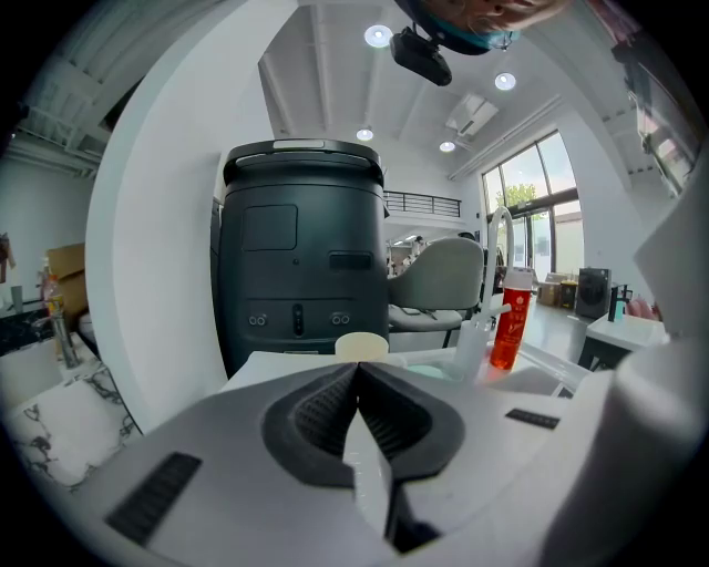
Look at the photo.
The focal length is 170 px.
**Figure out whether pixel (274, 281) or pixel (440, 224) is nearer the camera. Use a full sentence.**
In the depth comparison of pixel (440, 224) and pixel (274, 281), the closer one is pixel (274, 281).

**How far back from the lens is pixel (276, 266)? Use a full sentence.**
The distance between the lens and pixel (276, 266) is 40.6 cm.

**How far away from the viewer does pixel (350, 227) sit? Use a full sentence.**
Pixel (350, 227) appears at a camera distance of 43.7 cm.

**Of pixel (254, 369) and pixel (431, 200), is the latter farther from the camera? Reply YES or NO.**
YES

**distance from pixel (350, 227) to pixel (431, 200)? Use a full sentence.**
distance from pixel (350, 227) to pixel (431, 200) is roughly 589.7 cm

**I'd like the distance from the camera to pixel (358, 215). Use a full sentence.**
The z-distance from the camera to pixel (358, 215) is 44.2 cm.

